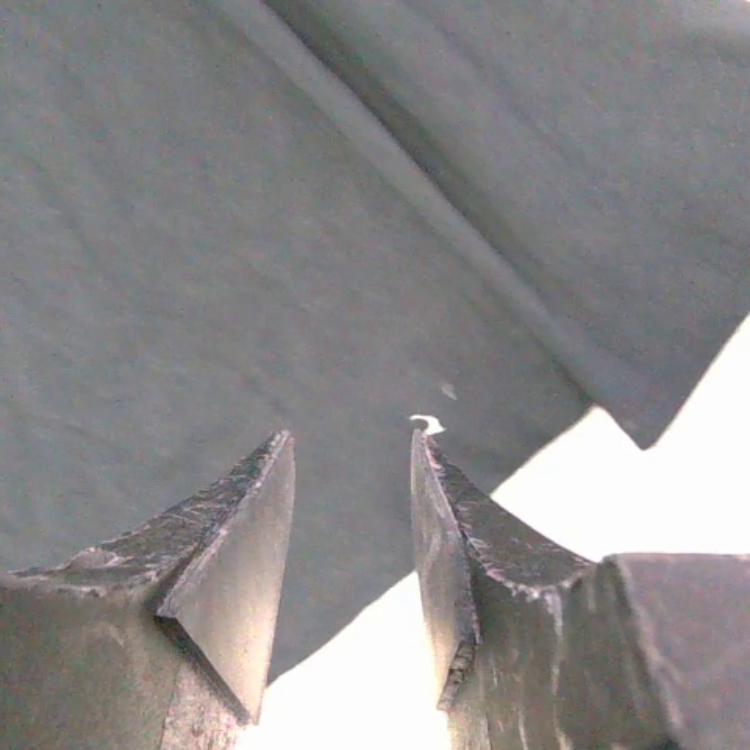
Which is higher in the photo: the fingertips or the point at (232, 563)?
The fingertips
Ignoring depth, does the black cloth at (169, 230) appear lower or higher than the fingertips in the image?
Higher
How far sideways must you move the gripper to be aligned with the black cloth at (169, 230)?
Left 6.3 cm
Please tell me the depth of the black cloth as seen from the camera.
20.5 cm
